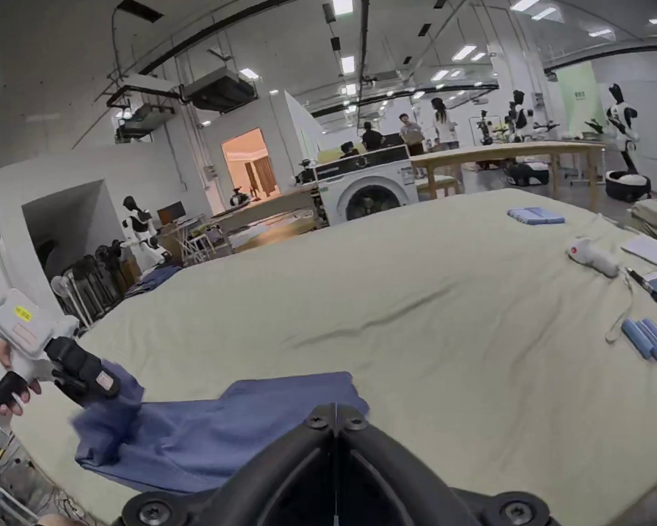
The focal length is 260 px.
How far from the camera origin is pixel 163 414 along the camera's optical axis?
28.8cm

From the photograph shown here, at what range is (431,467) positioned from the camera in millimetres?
159

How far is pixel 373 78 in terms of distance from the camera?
7.139 m

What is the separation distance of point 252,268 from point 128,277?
15.261 feet

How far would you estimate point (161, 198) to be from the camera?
5091 mm

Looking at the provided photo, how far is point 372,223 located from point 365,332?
673 millimetres

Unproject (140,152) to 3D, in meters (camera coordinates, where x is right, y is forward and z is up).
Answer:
(-4.180, 4.626, 2.590)

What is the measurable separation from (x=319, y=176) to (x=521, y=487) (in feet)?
5.276

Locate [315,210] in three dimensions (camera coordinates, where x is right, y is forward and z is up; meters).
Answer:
(-0.096, 1.882, 0.384)

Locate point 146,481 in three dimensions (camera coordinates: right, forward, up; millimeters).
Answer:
(-222, 186, -250)

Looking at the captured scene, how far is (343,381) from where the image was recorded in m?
0.279

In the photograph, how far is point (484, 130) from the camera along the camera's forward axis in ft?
16.718

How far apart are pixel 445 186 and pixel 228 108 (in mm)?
5592

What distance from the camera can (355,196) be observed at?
5.205ft

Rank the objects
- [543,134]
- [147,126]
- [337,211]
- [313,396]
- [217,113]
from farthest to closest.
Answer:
[217,113]
[147,126]
[543,134]
[337,211]
[313,396]

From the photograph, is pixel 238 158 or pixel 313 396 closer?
pixel 313 396

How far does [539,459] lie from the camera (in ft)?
0.405

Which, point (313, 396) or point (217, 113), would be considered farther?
point (217, 113)

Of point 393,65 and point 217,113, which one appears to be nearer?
point 217,113

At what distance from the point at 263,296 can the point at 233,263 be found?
1.635ft

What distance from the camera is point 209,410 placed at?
0.285 metres

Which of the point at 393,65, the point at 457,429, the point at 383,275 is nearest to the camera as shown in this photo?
the point at 457,429

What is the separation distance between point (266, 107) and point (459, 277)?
6663 mm
